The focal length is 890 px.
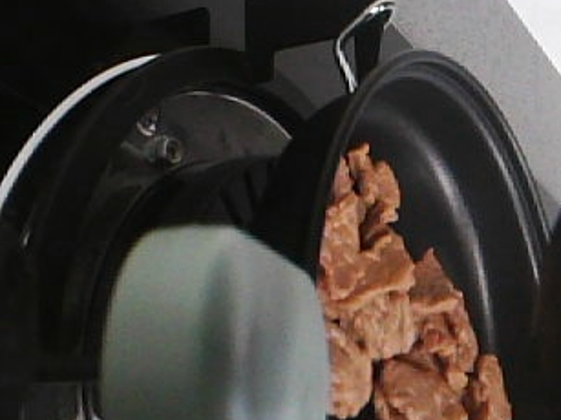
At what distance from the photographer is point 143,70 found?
0.252 metres

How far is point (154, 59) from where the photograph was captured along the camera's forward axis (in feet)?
0.841

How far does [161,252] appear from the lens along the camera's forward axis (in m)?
0.099

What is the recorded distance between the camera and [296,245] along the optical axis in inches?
7.03

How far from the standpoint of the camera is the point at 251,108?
28.9 centimetres

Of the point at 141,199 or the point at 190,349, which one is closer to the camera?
the point at 190,349

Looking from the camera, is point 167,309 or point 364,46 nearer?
point 167,309

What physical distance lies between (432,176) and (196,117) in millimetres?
76

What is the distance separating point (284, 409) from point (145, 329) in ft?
0.087

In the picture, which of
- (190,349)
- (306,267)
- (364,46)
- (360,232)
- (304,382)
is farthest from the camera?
(364,46)

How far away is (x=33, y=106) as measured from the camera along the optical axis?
9.25 inches

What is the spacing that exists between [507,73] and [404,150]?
0.968ft

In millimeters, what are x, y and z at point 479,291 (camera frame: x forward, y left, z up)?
(301, -66, -27)

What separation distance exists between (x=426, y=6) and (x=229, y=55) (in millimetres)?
204

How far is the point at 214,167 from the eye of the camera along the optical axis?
0.255 metres

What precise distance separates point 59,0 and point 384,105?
9.5cm

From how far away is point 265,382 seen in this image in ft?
0.348

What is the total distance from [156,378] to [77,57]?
171mm

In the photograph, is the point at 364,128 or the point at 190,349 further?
the point at 364,128

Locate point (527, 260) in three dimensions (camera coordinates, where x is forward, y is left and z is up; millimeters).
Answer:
(299, -82, -17)

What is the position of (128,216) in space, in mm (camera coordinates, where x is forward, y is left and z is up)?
(240, 40, -1)

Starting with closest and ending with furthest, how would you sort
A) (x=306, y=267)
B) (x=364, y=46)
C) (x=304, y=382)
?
(x=304, y=382)
(x=306, y=267)
(x=364, y=46)

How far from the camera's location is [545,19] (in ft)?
1.851
